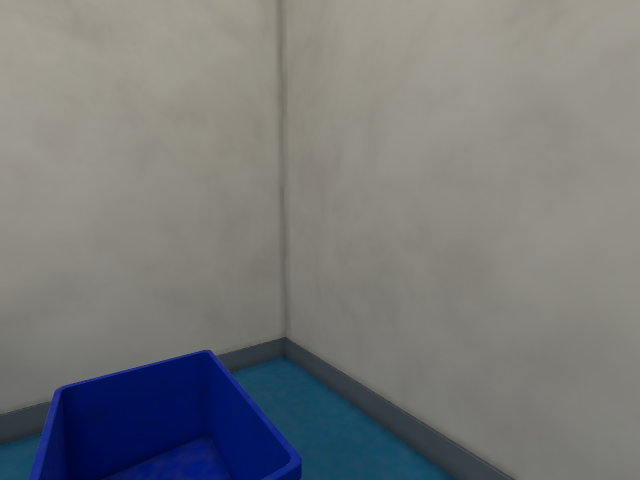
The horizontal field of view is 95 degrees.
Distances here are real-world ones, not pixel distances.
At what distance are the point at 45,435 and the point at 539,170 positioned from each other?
1195 millimetres

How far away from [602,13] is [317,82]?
0.96 metres

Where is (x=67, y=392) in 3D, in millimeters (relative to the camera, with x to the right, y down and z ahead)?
(-674, 407, 778)

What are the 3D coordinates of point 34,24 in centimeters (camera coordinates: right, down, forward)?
(-96.2, -72.6, 98.4)

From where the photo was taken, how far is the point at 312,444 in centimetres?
96.6

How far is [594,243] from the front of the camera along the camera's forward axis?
1.917ft

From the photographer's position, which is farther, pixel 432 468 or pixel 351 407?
pixel 351 407

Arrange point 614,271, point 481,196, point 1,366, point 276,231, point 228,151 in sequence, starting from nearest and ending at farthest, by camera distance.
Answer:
1. point 614,271
2. point 481,196
3. point 1,366
4. point 228,151
5. point 276,231

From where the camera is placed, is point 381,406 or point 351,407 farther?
point 351,407

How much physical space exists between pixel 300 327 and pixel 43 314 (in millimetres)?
1009

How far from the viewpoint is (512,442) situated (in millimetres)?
720

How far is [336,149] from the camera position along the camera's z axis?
3.968ft

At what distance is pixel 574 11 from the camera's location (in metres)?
0.59

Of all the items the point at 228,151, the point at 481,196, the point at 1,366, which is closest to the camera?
the point at 481,196

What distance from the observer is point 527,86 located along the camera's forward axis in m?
0.66

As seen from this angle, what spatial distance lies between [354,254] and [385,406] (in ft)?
1.82

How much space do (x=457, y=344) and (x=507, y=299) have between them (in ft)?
0.65

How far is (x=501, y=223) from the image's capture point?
0.72 metres

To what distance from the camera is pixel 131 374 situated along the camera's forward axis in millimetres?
865

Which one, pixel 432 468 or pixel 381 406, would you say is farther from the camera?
pixel 381 406

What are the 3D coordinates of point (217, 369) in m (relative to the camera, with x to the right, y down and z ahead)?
(-0.316, 0.399, 0.899)

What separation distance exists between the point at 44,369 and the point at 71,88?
100.7 cm

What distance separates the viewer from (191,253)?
1312 mm
